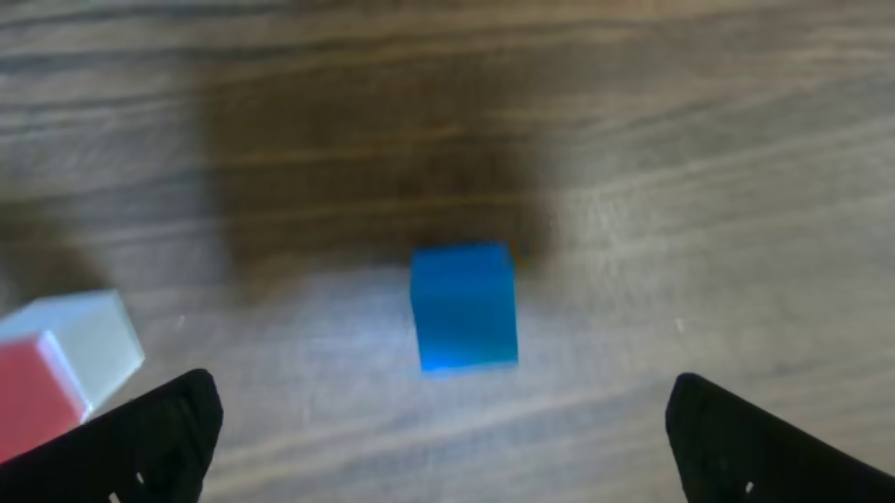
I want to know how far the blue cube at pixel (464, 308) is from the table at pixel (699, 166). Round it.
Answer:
Close to 8 centimetres.
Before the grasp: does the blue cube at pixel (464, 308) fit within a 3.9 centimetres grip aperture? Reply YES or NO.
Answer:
YES
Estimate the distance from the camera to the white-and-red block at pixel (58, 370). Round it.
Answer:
That's 12 centimetres.
